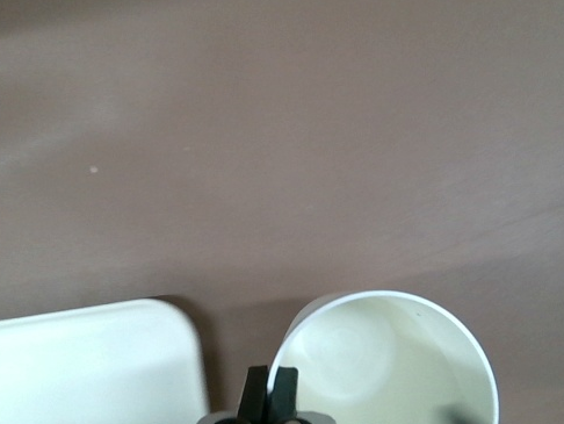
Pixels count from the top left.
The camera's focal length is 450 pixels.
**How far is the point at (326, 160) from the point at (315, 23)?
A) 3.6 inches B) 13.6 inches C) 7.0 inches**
A) 3.6 inches

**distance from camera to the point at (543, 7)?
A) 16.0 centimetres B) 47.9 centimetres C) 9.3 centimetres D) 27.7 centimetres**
D) 27.7 centimetres

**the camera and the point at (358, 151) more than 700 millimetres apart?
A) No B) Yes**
A) No

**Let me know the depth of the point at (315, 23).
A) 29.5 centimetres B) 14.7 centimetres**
A) 29.5 centimetres

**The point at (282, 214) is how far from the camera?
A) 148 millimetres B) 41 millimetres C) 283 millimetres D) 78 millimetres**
C) 283 millimetres

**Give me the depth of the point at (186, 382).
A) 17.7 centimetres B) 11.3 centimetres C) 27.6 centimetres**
C) 27.6 centimetres

